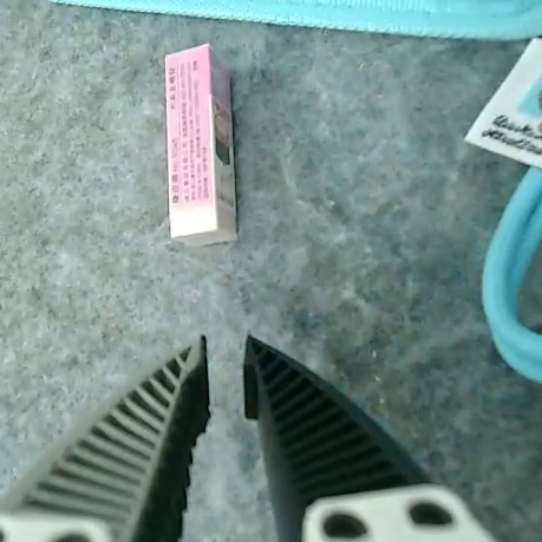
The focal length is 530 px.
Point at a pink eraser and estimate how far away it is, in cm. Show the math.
Location: (200, 144)
Endpoints: (197, 48), (203, 245)
Apparent size = √((203 - 197)² + (245 - 48)²) = 197 px
Real size ≈ 5.7 cm
Distance = focal length × real size / apparent size = 530 × 5.7 / 197 = 15.3 cm
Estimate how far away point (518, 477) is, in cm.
12.4
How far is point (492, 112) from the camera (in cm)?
13.3
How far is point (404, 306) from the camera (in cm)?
13.7
